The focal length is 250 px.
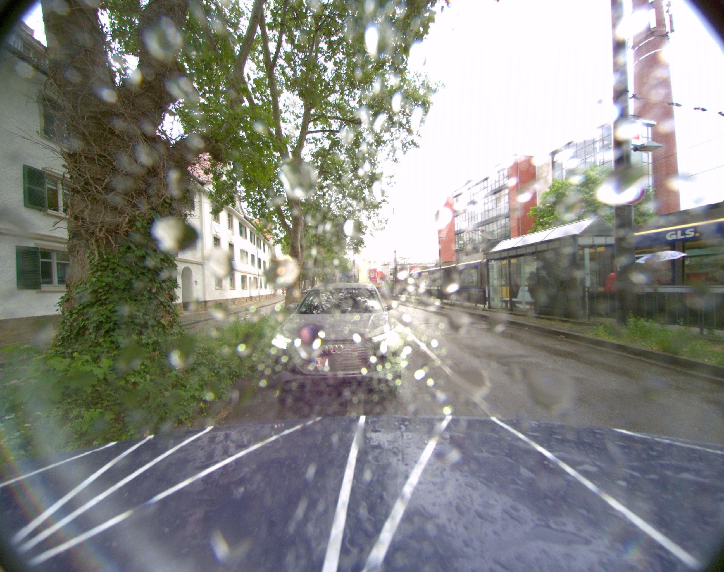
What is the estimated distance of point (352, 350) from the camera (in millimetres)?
3128

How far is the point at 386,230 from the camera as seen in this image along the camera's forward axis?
18.3 metres

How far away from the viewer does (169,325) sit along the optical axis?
353 cm

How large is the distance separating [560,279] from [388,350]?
25.4 ft

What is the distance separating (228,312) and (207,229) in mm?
7185

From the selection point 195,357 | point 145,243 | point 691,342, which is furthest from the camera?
point 691,342

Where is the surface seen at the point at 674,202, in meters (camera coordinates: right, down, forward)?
(34.33, -9.57, 28.09)

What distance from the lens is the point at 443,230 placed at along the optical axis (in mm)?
49375

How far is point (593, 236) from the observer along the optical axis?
767 centimetres

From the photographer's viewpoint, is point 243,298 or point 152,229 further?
point 243,298

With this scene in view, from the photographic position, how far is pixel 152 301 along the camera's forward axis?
3254 millimetres

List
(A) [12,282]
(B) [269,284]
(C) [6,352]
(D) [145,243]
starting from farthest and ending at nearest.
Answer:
(B) [269,284]
(A) [12,282]
(C) [6,352]
(D) [145,243]

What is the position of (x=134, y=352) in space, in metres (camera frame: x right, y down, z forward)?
(-2.69, 0.74, 2.99)

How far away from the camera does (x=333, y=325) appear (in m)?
3.91

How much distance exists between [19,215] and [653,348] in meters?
18.6

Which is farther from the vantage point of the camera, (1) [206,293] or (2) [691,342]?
(1) [206,293]

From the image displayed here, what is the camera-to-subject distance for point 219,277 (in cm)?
2276

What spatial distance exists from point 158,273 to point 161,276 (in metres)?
0.13

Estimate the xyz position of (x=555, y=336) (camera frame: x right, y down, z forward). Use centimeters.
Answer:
(531, 131, 701)

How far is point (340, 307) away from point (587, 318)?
7168 millimetres

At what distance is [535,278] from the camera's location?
368 inches

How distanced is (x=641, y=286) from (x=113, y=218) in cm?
1148

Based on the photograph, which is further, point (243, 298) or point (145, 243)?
point (243, 298)
